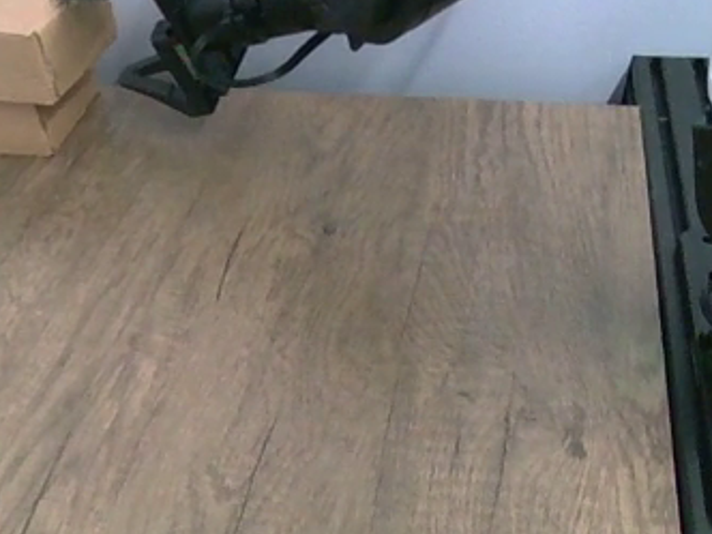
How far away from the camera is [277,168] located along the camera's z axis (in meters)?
0.599

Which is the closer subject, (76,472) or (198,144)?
(76,472)

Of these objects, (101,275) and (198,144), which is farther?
(198,144)

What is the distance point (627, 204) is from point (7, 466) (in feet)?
1.327

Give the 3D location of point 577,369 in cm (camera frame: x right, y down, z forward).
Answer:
(11.5, 5.5, 45.7)

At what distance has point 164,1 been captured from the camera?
520mm

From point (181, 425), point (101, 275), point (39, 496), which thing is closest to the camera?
point (39, 496)

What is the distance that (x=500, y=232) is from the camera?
1.778 feet

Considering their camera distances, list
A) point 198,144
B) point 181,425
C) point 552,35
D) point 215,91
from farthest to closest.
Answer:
1. point 552,35
2. point 198,144
3. point 215,91
4. point 181,425

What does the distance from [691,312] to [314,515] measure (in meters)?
0.237

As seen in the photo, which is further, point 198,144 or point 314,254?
point 198,144

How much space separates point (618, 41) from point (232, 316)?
0.389 metres

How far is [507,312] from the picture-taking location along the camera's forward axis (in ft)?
1.606

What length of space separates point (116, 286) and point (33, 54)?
0.177m

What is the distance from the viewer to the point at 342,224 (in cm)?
55.2

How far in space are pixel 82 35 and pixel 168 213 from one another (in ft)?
0.510

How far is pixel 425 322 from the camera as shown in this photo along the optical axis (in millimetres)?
485

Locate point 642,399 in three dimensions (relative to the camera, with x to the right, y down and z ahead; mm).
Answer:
(144, 68, 441)

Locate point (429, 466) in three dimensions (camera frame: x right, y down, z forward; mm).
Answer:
(36, 98, 412)

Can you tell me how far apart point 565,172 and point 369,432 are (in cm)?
25.1

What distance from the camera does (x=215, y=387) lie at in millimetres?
450

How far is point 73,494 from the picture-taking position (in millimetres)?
399

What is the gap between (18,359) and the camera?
0.468 meters
